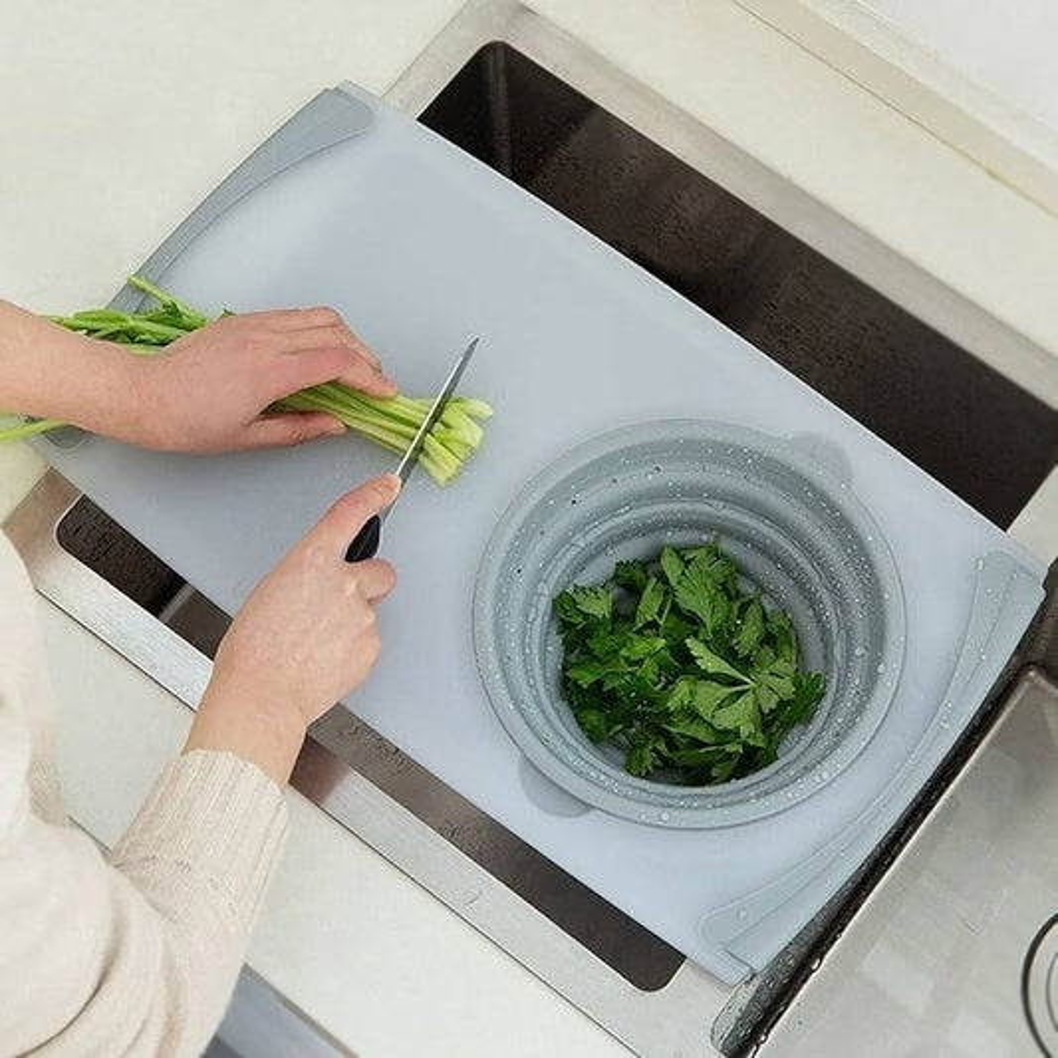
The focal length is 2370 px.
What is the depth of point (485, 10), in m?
1.513
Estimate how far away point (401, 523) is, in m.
1.368
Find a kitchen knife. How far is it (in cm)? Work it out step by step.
Location: (409, 461)
Edges: (354, 560), (475, 338)
Span in the image = sqrt((475 - 354)**2 + (560 - 338)**2) = 253 px
Actual span ~ 14.1 cm
Distance = focal length * actual span / span in the image = 2370 * 14.1 / 253 = 132.1 cm
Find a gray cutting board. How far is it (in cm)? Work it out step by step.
Location: (546, 396)
Edges: (213, 197), (896, 816)
Span in the image = sqrt((896 - 213)**2 + (816 - 197)**2) = 922 px
Actual span ~ 53.5 cm
Distance = focal length * actual span / span in the image = 2370 * 53.5 / 922 = 137.5 cm
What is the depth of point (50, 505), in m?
1.406
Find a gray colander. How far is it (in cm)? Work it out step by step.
Location: (685, 511)
Edges: (475, 594), (900, 610)
Span in the image = sqrt((900 - 475)**2 + (610 - 594)**2) = 425 px
Actual span ~ 24.5 cm
Distance = focal length * actual span / span in the image = 2370 * 24.5 / 425 = 136.6 cm
